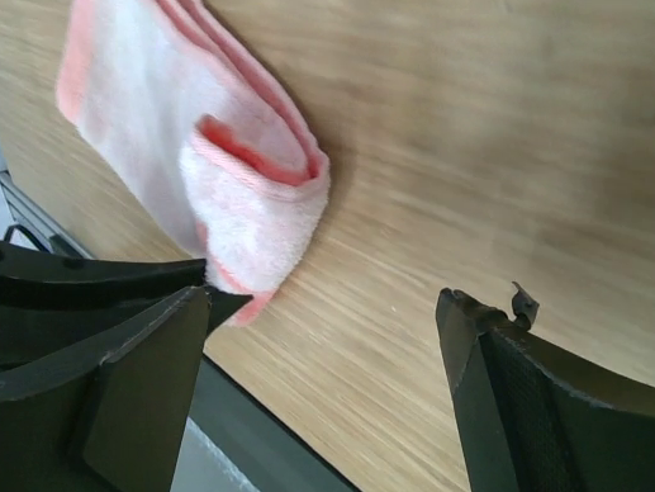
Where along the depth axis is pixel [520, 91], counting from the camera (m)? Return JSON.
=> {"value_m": 0.134}
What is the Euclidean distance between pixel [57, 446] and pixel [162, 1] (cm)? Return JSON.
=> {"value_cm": 20.7}
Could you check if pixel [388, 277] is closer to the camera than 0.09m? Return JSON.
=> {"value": false}
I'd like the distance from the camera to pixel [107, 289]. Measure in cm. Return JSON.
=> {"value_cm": 22.6}
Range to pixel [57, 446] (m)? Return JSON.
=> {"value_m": 0.070}
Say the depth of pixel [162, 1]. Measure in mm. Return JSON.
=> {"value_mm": 220}
